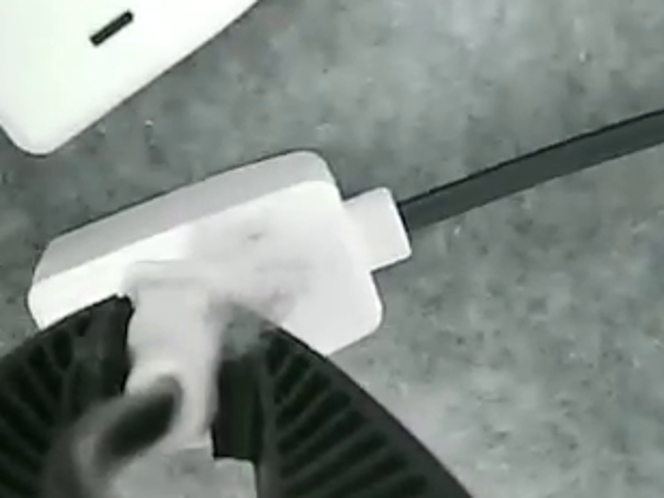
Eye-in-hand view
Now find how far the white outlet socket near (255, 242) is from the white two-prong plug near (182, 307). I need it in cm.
1.8

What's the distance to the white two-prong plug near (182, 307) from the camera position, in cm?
12.4

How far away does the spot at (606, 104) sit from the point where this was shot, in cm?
15.7

